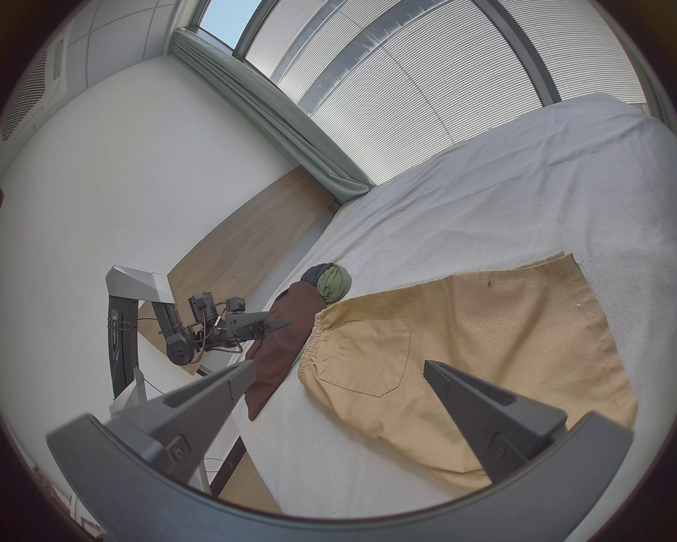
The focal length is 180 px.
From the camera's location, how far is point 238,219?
96.0 centimetres

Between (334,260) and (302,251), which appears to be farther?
(302,251)

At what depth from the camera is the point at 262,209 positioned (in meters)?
1.061

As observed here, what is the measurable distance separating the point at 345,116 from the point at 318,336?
130.3 cm

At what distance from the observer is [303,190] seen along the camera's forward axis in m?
1.284

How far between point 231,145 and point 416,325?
4.991 ft

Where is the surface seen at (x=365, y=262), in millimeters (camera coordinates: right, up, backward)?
(81, 24, -543)

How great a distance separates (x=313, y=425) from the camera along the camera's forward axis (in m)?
0.255

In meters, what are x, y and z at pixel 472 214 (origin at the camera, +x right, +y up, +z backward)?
(0.305, 0.127, -0.351)

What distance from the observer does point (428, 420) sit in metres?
0.150

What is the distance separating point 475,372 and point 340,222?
102.5cm

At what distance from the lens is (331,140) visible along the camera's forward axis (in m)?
1.085

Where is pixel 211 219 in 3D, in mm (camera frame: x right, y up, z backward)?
(-714, 289, -881)

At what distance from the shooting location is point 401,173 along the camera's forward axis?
105.0cm

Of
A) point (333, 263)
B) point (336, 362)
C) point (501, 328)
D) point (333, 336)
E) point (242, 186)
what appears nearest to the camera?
point (501, 328)

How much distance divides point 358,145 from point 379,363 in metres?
1.307

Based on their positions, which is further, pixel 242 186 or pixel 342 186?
pixel 342 186

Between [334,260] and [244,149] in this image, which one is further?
[244,149]

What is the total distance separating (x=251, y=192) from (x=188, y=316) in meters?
0.831

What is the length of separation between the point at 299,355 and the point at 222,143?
1420mm

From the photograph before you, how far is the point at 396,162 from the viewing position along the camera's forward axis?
1.094 metres

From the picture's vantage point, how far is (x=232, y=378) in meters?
0.068

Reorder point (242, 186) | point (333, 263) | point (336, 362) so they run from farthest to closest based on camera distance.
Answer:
1. point (242, 186)
2. point (333, 263)
3. point (336, 362)
